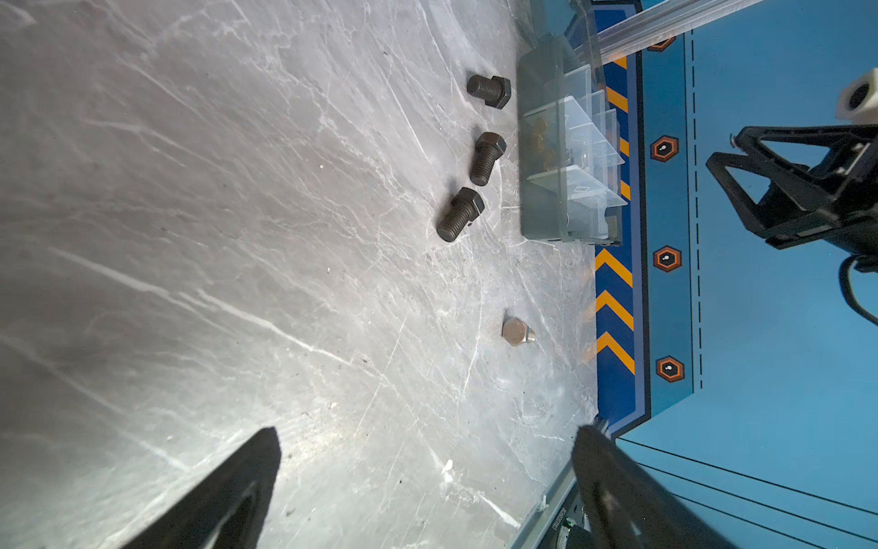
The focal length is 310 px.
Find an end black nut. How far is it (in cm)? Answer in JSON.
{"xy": [468, 204], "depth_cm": 23.8}
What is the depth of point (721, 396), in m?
0.543
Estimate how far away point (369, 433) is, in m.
0.189
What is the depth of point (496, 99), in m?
0.285
